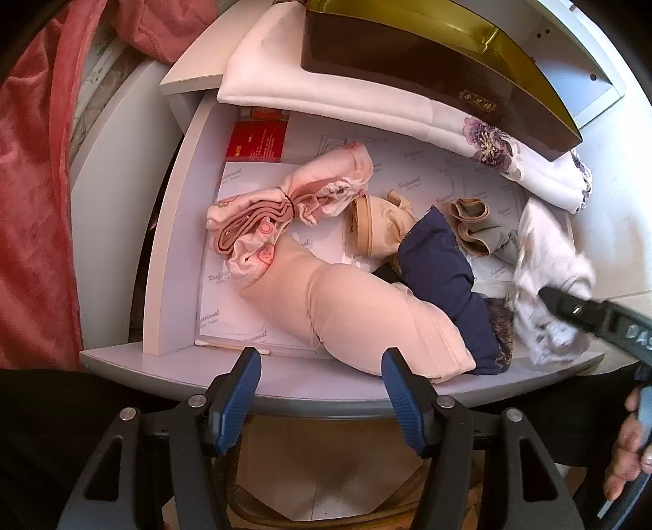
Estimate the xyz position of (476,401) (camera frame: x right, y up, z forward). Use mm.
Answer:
(110, -90, 139)

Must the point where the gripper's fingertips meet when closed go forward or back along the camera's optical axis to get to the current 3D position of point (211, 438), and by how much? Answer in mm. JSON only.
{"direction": "back", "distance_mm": 76}

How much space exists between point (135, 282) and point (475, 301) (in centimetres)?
39.2

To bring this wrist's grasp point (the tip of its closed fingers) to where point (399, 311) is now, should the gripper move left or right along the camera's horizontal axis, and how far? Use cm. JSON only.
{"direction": "right", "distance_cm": 5.5}

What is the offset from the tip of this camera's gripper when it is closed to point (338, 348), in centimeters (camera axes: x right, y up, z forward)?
(1.3, -2.0, 5.2)

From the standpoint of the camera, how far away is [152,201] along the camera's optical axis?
263 mm

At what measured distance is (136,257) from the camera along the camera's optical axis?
255 mm

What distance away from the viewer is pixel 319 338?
197mm

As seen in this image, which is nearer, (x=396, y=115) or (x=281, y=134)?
(x=396, y=115)

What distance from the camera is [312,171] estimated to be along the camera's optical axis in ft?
0.752

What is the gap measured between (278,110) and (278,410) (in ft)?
1.071

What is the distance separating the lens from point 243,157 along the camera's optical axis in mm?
272

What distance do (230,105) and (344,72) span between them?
16.4cm

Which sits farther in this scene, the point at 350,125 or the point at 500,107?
the point at 350,125

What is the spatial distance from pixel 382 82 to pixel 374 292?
175 mm

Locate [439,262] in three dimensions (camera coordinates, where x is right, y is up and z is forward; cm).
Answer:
(10.7, 1.1, 21.2)

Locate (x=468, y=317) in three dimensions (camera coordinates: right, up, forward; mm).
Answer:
(134, -39, 201)

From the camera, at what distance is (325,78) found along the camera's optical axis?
0.160 meters

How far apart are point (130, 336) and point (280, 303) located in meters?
0.228

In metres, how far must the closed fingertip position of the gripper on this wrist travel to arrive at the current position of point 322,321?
0.058

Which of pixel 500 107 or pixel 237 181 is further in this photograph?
pixel 237 181

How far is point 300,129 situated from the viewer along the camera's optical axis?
0.931ft

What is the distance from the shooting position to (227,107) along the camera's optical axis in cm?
23.9

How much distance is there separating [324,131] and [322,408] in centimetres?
30.5

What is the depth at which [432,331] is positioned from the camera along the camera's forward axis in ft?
0.545
